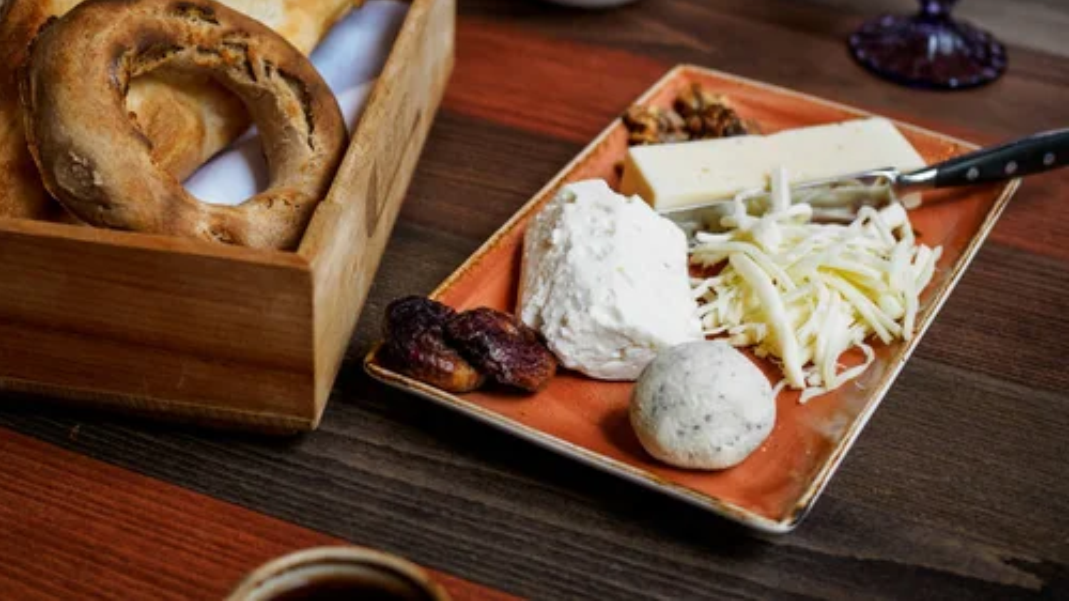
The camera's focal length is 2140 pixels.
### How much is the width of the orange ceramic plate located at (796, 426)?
17.9 cm

